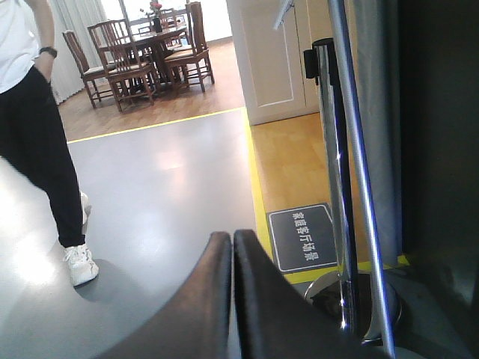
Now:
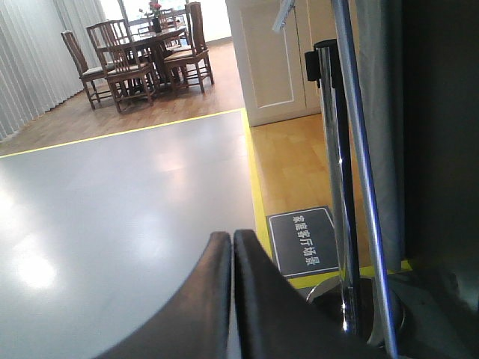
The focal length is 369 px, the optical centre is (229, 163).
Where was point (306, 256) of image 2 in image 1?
[305, 251]
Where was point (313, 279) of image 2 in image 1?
[312, 274]
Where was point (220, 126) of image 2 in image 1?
[220, 125]
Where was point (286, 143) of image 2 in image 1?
[285, 142]
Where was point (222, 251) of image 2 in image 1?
on the gripper
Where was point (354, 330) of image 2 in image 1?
[352, 323]
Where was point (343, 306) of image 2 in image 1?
[342, 300]
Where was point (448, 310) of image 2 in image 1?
[444, 303]
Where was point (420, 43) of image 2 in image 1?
[416, 41]
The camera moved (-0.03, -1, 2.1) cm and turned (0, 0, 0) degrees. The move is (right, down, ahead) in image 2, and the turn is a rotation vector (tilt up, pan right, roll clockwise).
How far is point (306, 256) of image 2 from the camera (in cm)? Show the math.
Same point in image 1: (305, 251)
Lens distortion: small
Corrected for the turn = (305, 251) rotated by (0, 0, 0) degrees = (305, 251)
Parallax in y = 251 - 256 = -5 px, too small to triangulate
Estimated depth ≈ 141.7 cm
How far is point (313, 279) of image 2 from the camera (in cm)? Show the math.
Same point in image 1: (312, 274)
Lens distortion: small
Corrected for the turn = (312, 274) rotated by (0, 0, 0) degrees = (312, 274)
Parallax in y = 274 - 279 = -5 px, too small to triangulate
Estimated depth ≈ 130.7 cm
